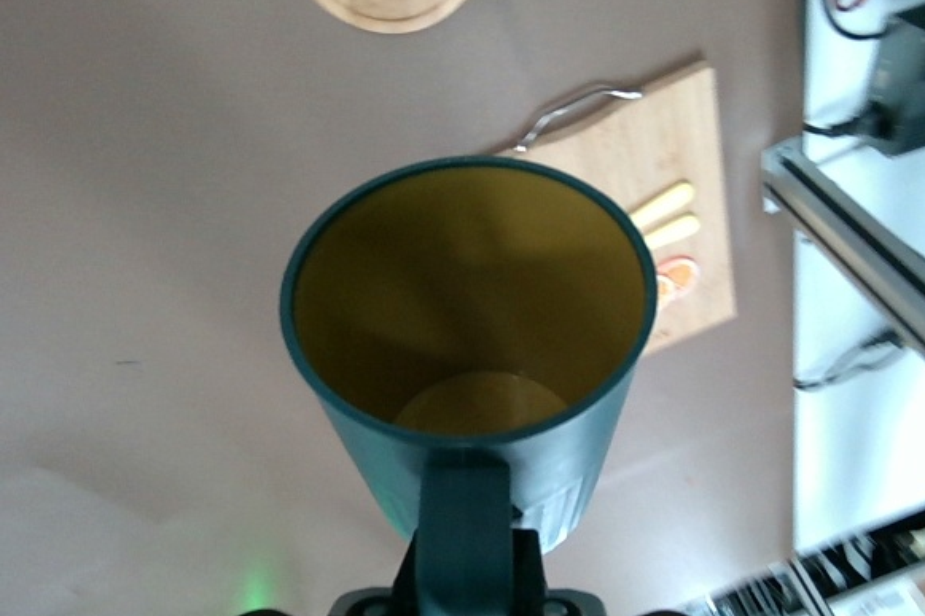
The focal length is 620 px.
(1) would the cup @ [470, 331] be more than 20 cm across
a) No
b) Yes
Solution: a
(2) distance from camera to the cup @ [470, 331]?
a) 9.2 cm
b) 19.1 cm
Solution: b
